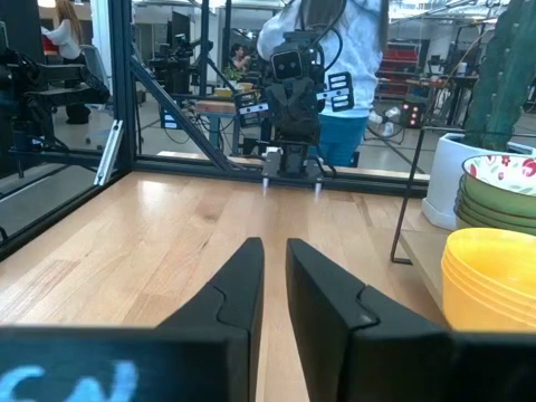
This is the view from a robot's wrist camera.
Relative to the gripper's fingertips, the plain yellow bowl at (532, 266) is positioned 242 mm to the right, 105 mm down and 171 mm forward.
